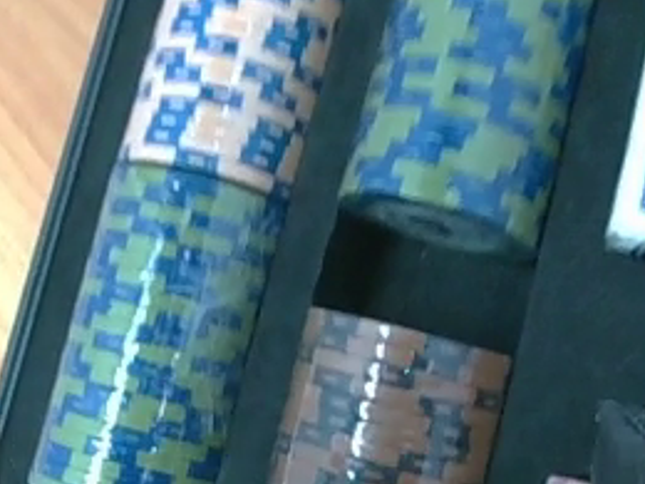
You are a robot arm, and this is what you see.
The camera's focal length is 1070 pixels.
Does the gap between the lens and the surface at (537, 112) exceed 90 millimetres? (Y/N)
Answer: Y
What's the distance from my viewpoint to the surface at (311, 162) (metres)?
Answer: Approx. 0.216 metres
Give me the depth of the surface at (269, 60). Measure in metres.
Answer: Approx. 0.212 metres
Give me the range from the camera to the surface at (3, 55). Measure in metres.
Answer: Approx. 0.318 metres
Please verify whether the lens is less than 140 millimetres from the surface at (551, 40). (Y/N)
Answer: N
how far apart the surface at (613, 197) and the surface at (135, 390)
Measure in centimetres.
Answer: Approx. 9.6 centimetres
